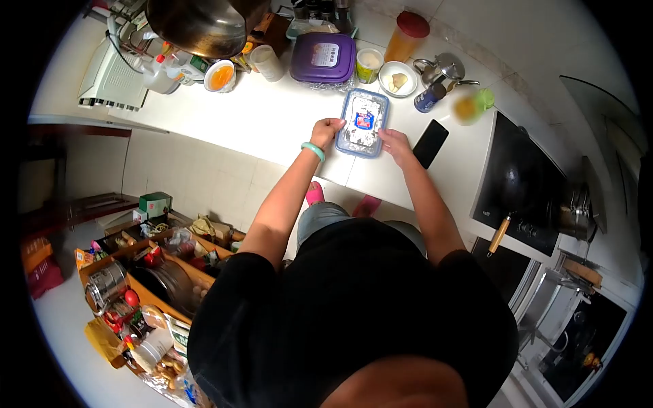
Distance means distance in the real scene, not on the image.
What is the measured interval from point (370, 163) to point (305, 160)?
0.25 metres

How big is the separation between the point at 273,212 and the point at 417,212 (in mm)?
314

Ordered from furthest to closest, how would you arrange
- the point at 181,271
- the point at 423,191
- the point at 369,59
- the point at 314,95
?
the point at 181,271 > the point at 314,95 > the point at 369,59 > the point at 423,191

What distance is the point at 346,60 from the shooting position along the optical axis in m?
0.48

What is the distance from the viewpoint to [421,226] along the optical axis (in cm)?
44.5

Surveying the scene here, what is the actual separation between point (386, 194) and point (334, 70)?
40.3 centimetres

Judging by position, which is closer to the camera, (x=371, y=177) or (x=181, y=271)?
(x=371, y=177)

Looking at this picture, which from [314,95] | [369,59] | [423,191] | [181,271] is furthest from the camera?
[181,271]

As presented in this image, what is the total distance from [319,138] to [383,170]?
0.823 feet

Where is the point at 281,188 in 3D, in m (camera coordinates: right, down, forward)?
(-0.109, -0.030, 0.409)

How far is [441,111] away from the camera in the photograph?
0.68 metres

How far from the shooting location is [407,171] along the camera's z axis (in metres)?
0.49

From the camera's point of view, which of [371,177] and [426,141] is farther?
[426,141]

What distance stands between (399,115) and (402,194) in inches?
10.51

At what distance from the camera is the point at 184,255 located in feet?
3.05

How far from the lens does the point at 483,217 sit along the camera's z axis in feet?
2.12

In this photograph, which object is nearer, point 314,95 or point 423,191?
point 423,191

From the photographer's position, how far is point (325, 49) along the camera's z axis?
0.47 metres

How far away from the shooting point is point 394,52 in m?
0.52

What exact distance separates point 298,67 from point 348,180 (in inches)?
14.45

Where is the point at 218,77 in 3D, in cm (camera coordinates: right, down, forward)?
(-40.0, -42.8, 52.6)

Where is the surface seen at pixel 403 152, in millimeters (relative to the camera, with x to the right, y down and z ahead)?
(168, -126, 489)

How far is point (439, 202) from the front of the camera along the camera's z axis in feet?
1.40
